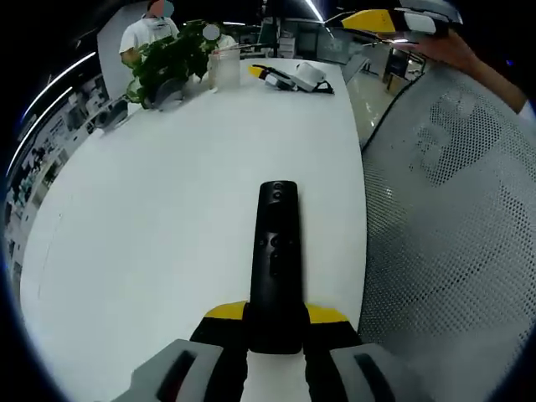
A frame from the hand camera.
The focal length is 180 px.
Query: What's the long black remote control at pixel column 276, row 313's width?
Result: 0.04 metres.
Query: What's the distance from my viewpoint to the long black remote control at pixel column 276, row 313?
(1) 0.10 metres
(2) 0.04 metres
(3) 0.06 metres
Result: (1) 0.10 metres
